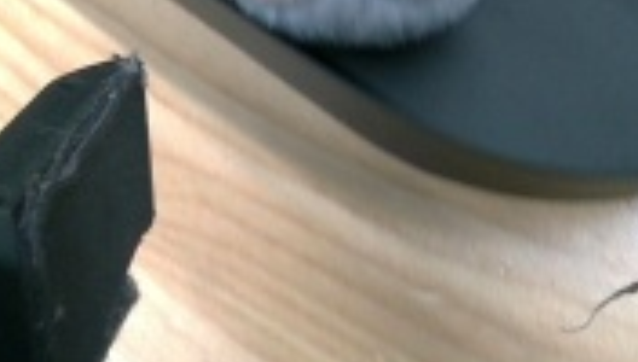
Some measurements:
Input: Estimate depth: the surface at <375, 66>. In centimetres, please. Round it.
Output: 17 centimetres.
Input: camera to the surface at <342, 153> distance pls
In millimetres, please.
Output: 164 millimetres.
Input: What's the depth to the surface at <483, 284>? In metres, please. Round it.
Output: 0.16 metres.
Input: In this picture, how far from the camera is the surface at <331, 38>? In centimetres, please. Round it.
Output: 15 centimetres.
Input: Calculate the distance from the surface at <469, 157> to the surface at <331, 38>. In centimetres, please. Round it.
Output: 3 centimetres.
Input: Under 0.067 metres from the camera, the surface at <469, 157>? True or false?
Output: False.
